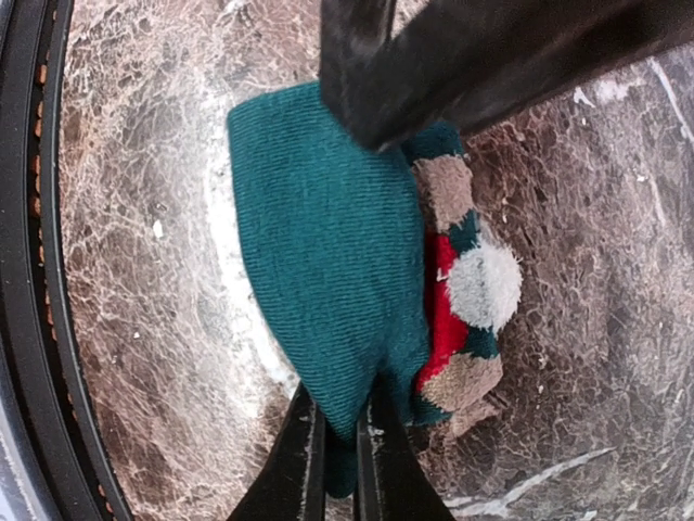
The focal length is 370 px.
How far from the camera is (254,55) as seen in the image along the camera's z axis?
0.099 m

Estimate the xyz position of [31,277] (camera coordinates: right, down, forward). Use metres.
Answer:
(-0.113, 0.006, 0.106)

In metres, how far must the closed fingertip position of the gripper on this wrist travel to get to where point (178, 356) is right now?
0.054

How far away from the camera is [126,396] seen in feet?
0.343

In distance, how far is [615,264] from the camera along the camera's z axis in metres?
0.095

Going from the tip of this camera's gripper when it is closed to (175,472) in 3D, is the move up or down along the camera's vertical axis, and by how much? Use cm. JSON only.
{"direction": "down", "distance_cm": 4.2}

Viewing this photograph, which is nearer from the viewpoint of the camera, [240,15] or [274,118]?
[274,118]

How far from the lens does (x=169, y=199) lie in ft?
0.334

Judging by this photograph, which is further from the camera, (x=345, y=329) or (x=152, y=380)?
(x=152, y=380)

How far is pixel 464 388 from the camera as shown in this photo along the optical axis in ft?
0.273

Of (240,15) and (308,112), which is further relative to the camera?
(240,15)

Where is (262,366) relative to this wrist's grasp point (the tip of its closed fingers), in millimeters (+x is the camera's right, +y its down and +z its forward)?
(-22, 0, 21)

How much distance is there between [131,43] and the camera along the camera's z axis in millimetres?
102

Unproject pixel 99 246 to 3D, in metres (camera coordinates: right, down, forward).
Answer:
(-0.077, -0.005, 0.104)

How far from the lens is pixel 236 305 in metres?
0.101

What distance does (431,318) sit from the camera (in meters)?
0.082

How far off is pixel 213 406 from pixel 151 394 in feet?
0.072

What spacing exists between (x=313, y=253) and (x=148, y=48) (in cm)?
9.9

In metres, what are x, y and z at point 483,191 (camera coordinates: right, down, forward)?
(0.041, -0.020, 0.097)

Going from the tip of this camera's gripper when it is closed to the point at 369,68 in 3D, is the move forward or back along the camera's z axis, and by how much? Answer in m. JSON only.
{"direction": "back", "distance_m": 0.034}

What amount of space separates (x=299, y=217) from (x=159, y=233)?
5.8cm

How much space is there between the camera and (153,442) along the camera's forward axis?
0.105 metres

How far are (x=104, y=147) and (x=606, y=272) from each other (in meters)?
0.167

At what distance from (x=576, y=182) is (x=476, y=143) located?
3.4 cm

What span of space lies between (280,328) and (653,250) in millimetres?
121
